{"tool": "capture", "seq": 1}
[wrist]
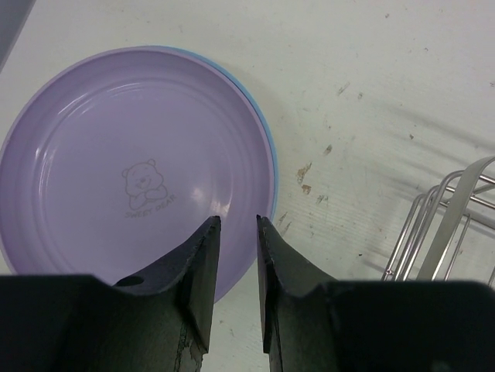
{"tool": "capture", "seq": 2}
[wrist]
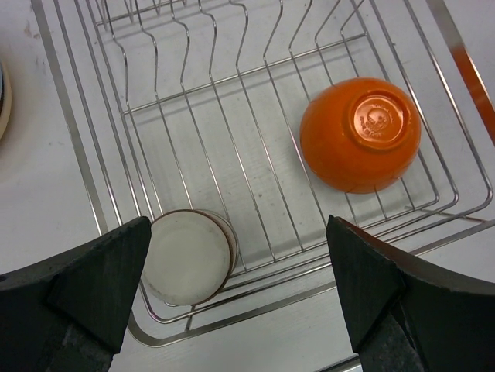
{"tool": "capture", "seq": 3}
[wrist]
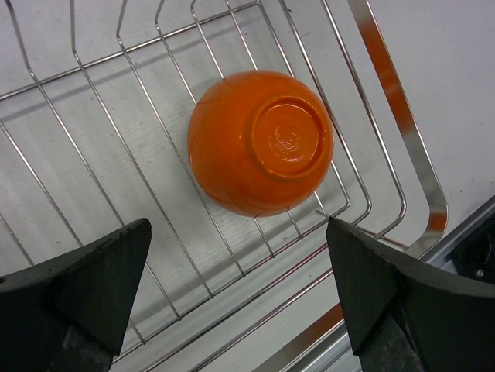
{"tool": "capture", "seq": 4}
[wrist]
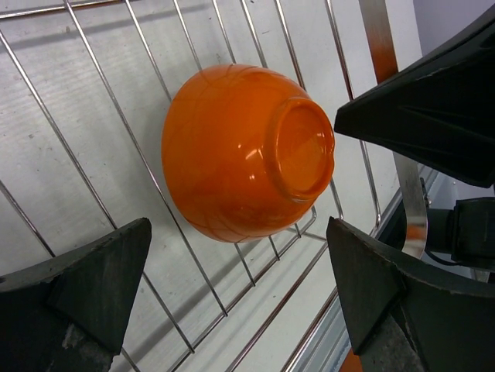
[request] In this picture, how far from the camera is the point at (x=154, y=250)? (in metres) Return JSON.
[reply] {"estimate_m": 0.190}
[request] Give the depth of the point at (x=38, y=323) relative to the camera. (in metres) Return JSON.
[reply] {"estimate_m": 0.070}
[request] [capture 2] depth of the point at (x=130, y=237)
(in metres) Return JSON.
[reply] {"estimate_m": 0.126}
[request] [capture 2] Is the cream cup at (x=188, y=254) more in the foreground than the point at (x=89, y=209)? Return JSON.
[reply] {"estimate": true}
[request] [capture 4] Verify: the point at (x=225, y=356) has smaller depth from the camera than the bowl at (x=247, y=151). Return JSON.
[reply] {"estimate": false}
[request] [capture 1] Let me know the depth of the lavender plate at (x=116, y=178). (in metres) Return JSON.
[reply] {"estimate_m": 0.235}
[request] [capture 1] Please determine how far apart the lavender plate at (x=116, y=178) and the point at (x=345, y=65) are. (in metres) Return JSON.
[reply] {"estimate_m": 0.212}
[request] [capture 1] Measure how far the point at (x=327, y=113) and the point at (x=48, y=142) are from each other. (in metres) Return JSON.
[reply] {"estimate_m": 0.227}
